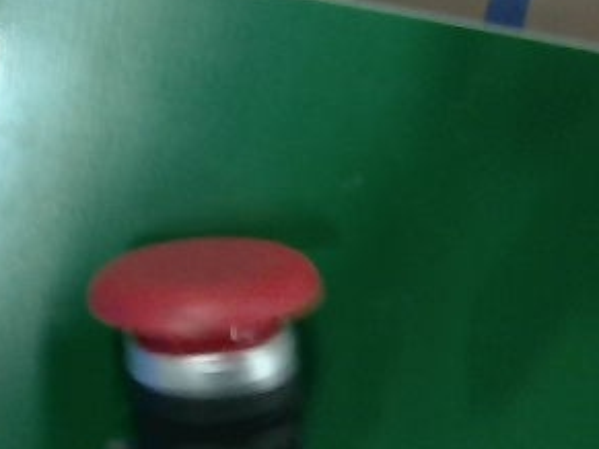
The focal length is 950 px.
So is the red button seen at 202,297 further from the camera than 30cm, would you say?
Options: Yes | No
No
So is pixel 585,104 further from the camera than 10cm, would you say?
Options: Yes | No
Yes
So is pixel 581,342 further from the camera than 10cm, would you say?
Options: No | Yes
Yes
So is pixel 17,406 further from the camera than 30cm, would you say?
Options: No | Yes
No
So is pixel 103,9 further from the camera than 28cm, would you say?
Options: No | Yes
No
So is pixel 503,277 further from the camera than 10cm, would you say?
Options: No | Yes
Yes
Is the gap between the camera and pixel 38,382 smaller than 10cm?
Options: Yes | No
No
